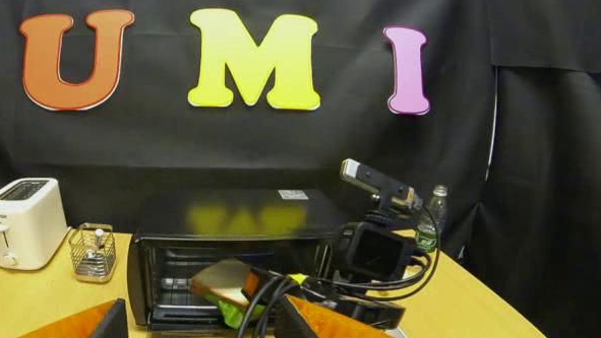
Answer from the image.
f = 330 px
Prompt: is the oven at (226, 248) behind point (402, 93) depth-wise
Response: no

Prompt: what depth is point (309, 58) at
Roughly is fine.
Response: It's 789 mm away.

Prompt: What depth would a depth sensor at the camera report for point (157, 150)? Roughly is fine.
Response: Looks like 683 mm.

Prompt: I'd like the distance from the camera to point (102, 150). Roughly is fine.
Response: Close to 636 mm.

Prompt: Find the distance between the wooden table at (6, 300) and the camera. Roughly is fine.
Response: The wooden table at (6, 300) sits about 314 mm away.

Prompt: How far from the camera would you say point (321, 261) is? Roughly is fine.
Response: Depth: 430 mm.

